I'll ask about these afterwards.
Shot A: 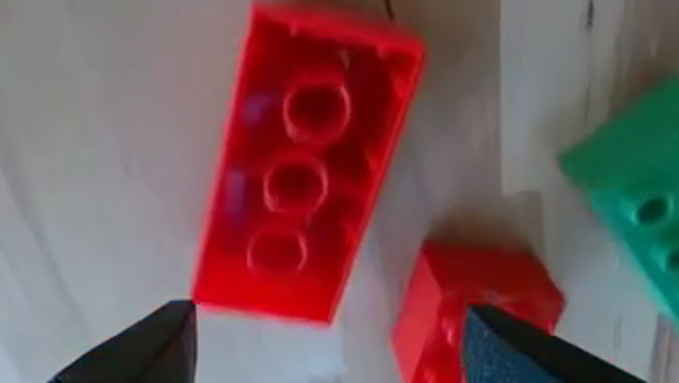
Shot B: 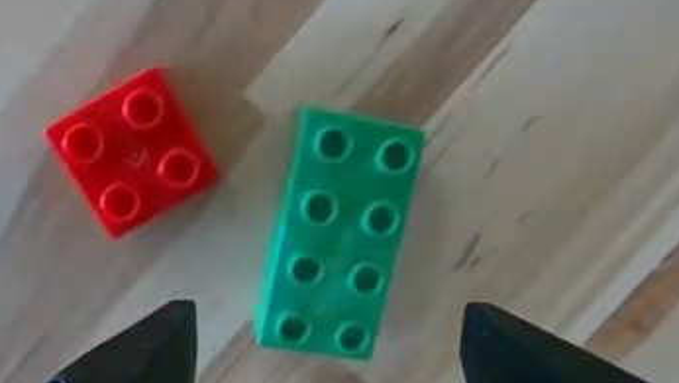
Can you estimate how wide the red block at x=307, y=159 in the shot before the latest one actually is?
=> About 1.2 in.
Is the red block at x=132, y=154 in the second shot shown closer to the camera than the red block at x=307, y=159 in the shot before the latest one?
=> No.
